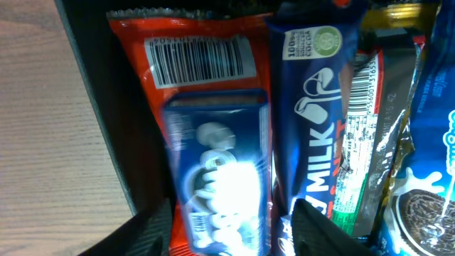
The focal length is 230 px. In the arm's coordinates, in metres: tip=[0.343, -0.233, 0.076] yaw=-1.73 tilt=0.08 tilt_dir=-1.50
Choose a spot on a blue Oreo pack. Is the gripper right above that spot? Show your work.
Blue Oreo pack: pixel (417, 224)
Spot straight below the gripper: (226, 204)
Gap right in the picture: about 0.106 m
Gap up in the picture: about -0.030 m
Picture right, in the arm's axes = (cos(yaw), sin(yaw)) = (cos(-1.73), sin(-1.73)) = (-0.159, -0.987)
Picture up, in the arm's axes = (-sin(yaw), cos(yaw)) = (0.987, -0.159)
Move = gap right * picture right + gap up * picture up = 0.106 * (-0.159, -0.987) + (-0.030) * (0.987, -0.159) = (-0.046, -0.100) m
Target = tip + move = (0.343, -0.233) + (-0.046, -0.100) = (0.297, -0.333) m
Length of the move = sqrt((-0.046)^2 + (-0.100)^2) = 0.110 m
Lined up (within 0.02 m)? 0.110 >= 0.02, so no
